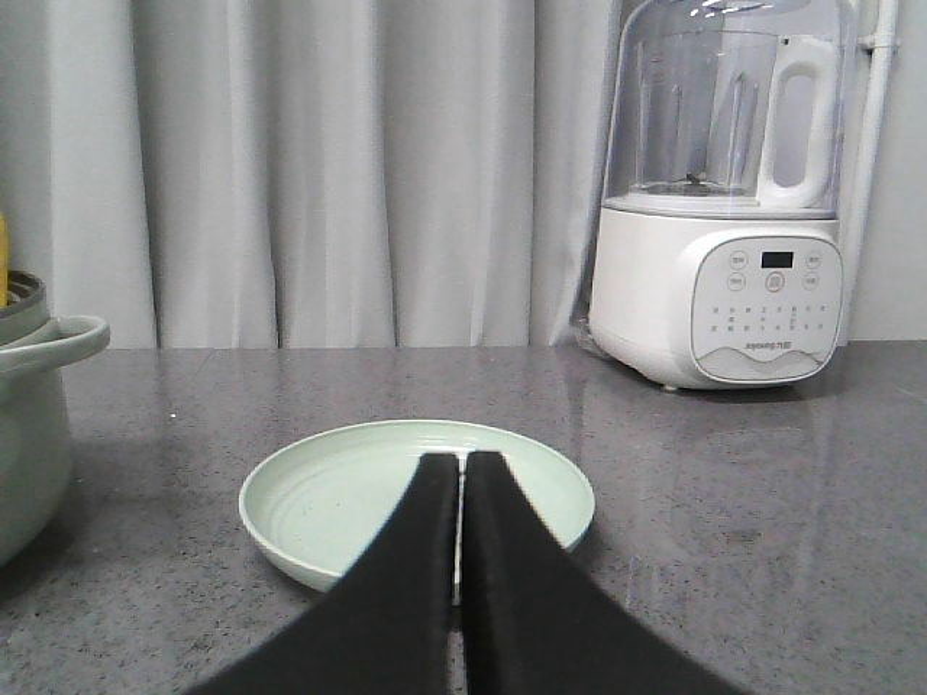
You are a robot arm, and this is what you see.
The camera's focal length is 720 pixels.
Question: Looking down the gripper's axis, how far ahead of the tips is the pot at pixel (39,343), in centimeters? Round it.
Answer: about 20 centimeters

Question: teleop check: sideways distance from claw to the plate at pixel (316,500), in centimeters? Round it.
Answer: left 9 centimeters

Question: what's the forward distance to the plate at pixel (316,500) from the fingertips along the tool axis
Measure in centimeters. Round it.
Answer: about 27 centimeters

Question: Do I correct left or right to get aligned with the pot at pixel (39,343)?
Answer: left

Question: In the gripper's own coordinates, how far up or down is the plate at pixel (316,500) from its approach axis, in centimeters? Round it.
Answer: down 19 centimeters

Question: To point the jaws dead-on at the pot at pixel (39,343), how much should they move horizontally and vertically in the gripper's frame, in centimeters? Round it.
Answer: left 19 centimeters and down 5 centimeters

